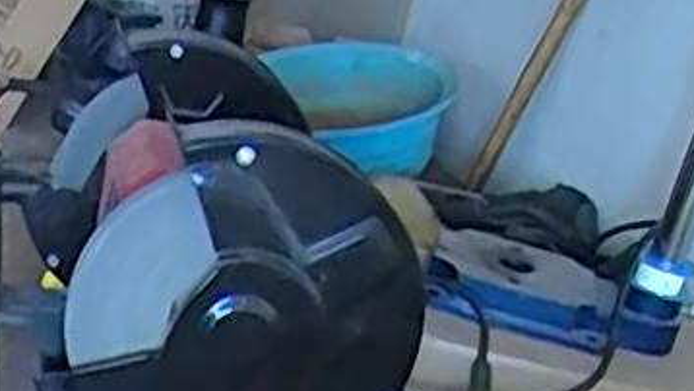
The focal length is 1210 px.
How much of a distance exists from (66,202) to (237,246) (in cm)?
29.3

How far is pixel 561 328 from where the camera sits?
35.31 inches

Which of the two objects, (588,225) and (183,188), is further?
(588,225)

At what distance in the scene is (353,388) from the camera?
733mm

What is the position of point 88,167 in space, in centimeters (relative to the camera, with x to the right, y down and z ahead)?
(-19.8, -2.1, 92.7)

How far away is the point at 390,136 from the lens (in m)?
1.52

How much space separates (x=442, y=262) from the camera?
0.93m

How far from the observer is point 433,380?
33.78 inches

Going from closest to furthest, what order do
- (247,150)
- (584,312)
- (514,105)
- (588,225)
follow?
(247,150) < (584,312) < (588,225) < (514,105)

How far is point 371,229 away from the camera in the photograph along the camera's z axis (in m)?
0.71

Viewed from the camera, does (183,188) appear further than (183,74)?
No

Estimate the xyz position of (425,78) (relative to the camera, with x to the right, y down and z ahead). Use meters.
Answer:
(0.105, -0.156, 1.611)

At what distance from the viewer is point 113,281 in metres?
0.70

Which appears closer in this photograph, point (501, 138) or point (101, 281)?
point (101, 281)

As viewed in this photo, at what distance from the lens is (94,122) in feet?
3.11

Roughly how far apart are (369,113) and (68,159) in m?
0.79

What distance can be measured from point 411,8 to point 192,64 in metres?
1.30

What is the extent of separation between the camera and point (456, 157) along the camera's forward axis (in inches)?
68.61

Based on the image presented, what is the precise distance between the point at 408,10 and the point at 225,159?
1.58m

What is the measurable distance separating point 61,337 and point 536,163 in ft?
3.79

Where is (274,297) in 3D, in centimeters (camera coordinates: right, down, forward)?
(-4.2, 5.8, 69.1)

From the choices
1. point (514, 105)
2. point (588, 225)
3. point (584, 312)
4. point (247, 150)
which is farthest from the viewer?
point (514, 105)

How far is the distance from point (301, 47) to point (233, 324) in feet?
4.00
